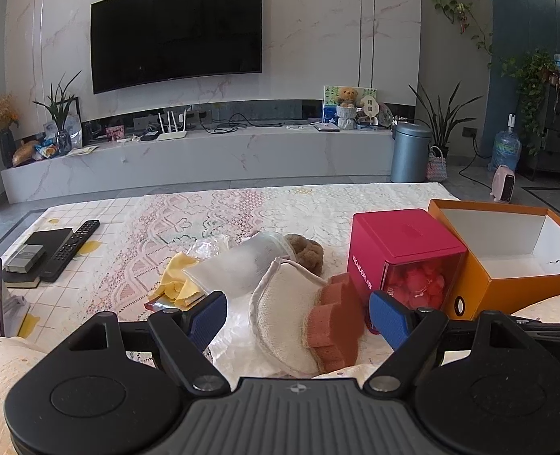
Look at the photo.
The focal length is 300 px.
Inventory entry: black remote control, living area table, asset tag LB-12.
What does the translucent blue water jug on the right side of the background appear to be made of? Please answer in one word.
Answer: Plastic
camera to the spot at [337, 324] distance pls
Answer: 0.29 m
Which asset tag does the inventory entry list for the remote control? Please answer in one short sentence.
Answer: The asset tag listed is LB-12.
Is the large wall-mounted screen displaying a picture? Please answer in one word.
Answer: No
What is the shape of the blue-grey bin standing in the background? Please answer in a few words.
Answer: An upright cylinder
